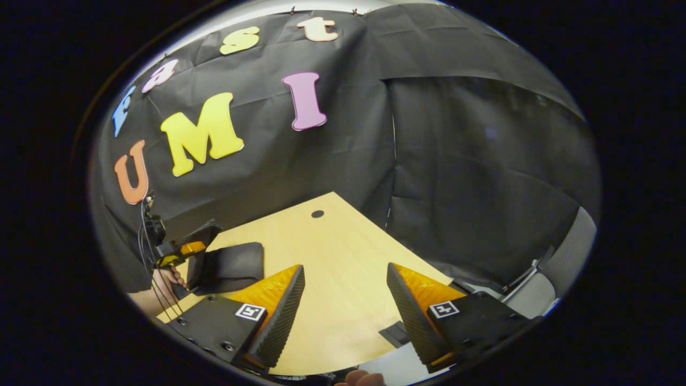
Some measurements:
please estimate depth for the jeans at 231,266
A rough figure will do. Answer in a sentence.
The distance between the camera and the jeans at 231,266 comes out to 0.42 meters.

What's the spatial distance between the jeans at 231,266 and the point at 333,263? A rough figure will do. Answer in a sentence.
Going straight from the jeans at 231,266 to the point at 333,263 covers 0.33 meters.

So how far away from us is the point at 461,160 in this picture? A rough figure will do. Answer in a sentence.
Looking through the camera, the point at 461,160 is about 0.62 meters away.

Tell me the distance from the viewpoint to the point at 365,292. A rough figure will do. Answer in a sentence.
The estimated depth of the point at 365,292 from the camera is 0.33 meters.

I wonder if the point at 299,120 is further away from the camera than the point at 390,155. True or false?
False

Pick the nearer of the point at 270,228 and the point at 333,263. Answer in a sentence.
In the depth comparison of the point at 270,228 and the point at 333,263, the closer one is the point at 333,263.

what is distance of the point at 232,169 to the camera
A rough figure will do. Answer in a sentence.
Measured from the camera, the point at 232,169 is 0.58 meters away.

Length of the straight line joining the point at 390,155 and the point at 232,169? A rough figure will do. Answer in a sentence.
As the crow flies, the point at 390,155 to the point at 232,169 is 0.77 meters.

